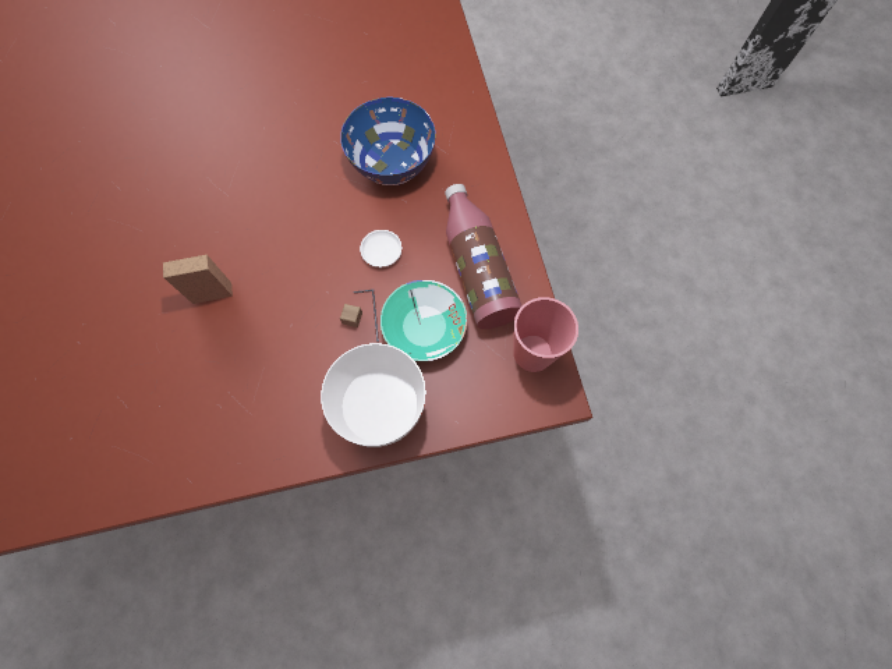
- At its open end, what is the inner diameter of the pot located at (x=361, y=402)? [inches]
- Approx. 4.8 inches
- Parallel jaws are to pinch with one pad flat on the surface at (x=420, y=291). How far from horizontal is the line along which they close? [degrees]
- Approx. 46 degrees
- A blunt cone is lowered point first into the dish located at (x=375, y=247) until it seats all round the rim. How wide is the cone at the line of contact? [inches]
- Approx. 2.2 inches
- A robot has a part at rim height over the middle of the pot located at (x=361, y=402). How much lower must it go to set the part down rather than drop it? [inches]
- Approx. 2.6 inches
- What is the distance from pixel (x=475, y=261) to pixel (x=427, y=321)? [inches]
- Approx. 4.2 inches
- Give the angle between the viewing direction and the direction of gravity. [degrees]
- Approx. 20 degrees
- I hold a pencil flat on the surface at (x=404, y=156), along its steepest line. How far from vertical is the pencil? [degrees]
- Approx. 90 degrees
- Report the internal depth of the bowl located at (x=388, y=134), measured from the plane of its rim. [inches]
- Approx. 2.4 inches
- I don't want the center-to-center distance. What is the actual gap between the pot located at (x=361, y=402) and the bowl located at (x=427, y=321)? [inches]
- Approx. 0.4 inches
